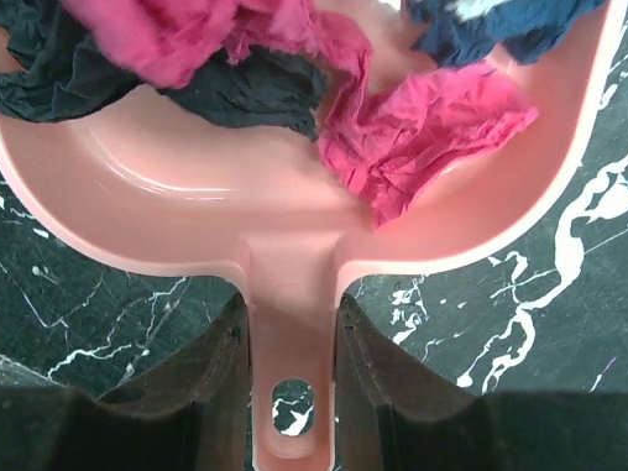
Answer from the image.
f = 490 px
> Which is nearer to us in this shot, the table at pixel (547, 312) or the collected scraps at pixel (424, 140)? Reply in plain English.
Depth-wise, of the table at pixel (547, 312) and the collected scraps at pixel (424, 140), the nearer is the collected scraps.
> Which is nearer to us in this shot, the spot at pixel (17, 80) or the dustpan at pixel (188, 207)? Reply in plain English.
Depth-wise, of the spot at pixel (17, 80) and the dustpan at pixel (188, 207), the nearer is the spot at pixel (17, 80).
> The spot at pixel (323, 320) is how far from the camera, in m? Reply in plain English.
Along the camera's viewing axis, the spot at pixel (323, 320) is 0.138 metres out.
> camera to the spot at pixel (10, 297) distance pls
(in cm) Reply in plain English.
The estimated depth of the spot at pixel (10, 297) from the camera is 19.6 centimetres.
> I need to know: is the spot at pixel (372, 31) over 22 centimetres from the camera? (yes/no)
no
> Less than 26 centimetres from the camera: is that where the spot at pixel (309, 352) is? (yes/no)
yes
